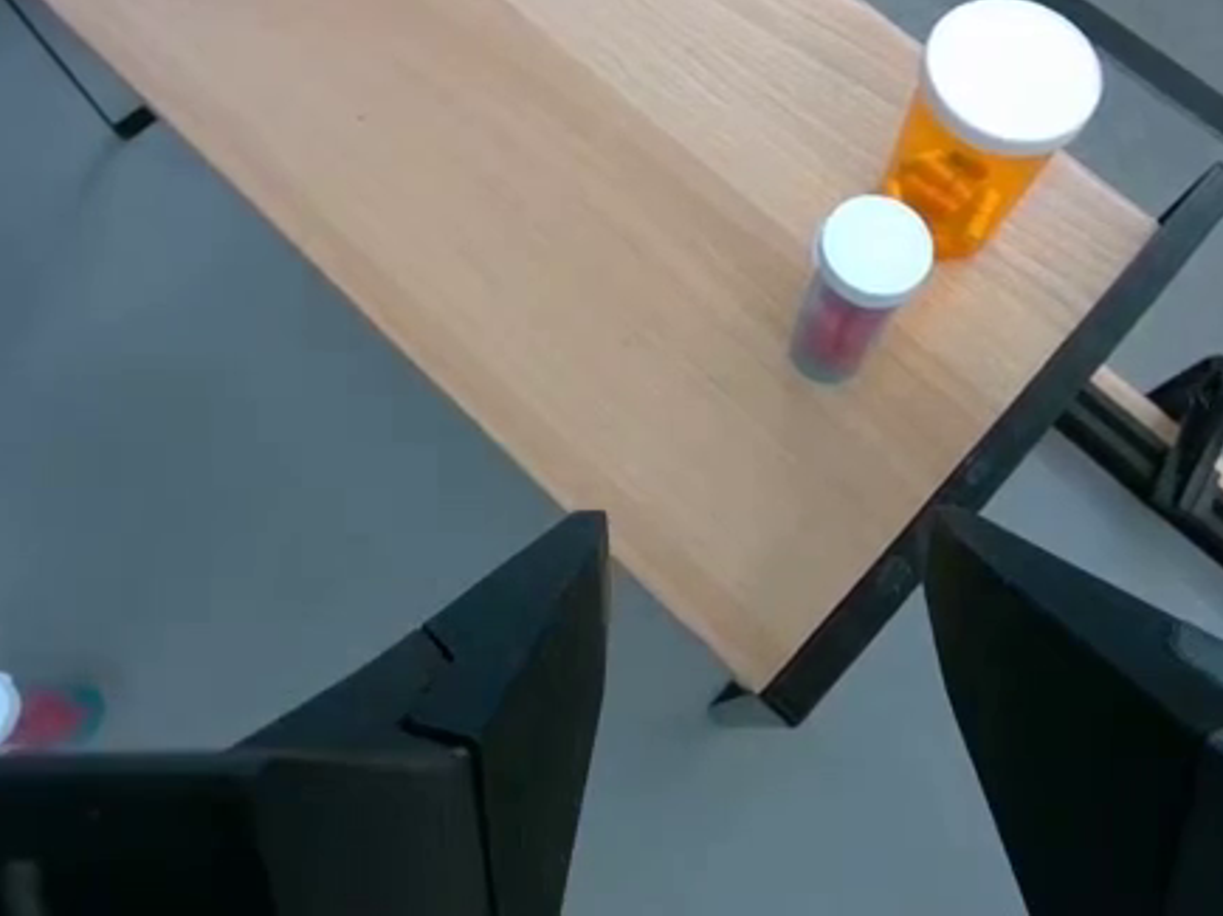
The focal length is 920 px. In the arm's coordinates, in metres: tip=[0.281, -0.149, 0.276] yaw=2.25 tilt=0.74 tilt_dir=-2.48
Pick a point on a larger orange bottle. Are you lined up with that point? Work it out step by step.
Larger orange bottle: pixel (996, 122)
Going straight down, the gripper lands at: (732, 674)
Error right in the picture ≈ 0.062 m
Error up in the picture ≈ 0.122 m
Picture right, in the arm's axes = (cos(yaw), sin(yaw)) = (cos(2.25), sin(2.25)) = (-0.628, 0.778)
Picture up, in the arm's axes = (-sin(yaw), cos(yaw)) = (-0.778, -0.628)
Move = error right × picture right + error up × picture up = 0.062 × (-0.628, 0.778) + 0.122 × (-0.778, -0.628) = (-0.134, -0.028) m
New position = tip + move = (0.281, -0.149) + (-0.134, -0.028) = (0.147, -0.177) m
Length of the move = √((-0.134)² + (-0.028)²) = 0.137 m
Lined up (within 0.02 m)? 0.137 ≥ 0.02, so no
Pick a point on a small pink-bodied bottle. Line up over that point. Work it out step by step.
Small pink-bodied bottle: pixel (863, 288)
Going straight down, the gripper lands at: (732, 674)
Error right in the picture ≈ 0.028 m
Error up in the picture ≈ 0.080 m
Picture right, in the arm's axes = (cos(yaw), sin(yaw)) = (cos(2.25), sin(2.25)) = (-0.628, 0.778)
Picture up, in the arm's axes = (-sin(yaw), cos(yaw)) = (-0.778, -0.628)
Move = error right × picture right + error up × picture up = 0.028 × (-0.628, 0.778) + 0.080 × (-0.778, -0.628) = (-0.080, -0.028) m
New position = tip + move = (0.281, -0.149) + (-0.080, -0.028) = (0.201, -0.177) m
Length of the move = √((-0.080)² + (-0.028)²) = 0.085 m
Lined up already (within 0.02 m)? 0.085 ≥ 0.02, so no
